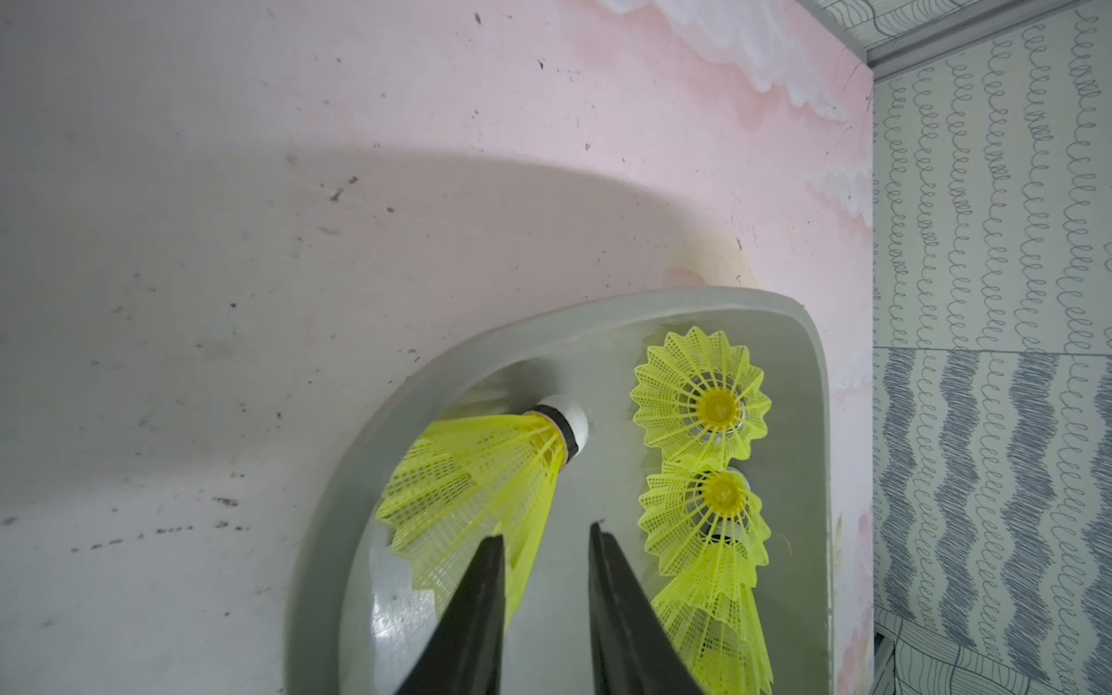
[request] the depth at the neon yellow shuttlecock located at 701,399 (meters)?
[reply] It's about 0.200 m away.
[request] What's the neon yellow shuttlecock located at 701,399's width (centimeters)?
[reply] Probably around 6.2 cm.
